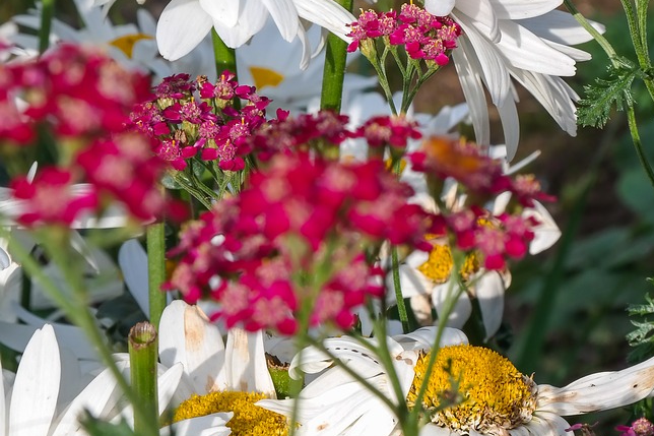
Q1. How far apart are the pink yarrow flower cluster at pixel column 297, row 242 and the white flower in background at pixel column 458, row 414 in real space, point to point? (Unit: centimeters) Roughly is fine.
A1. 13 centimetres.

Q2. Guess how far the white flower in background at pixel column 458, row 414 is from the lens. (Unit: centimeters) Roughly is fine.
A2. 46 centimetres.

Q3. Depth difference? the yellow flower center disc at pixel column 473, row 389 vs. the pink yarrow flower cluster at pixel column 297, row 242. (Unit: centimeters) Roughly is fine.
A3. 12 centimetres.

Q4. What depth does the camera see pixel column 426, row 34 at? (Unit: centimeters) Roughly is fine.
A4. 46 centimetres.

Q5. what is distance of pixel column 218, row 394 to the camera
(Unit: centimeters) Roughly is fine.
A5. 47 centimetres.

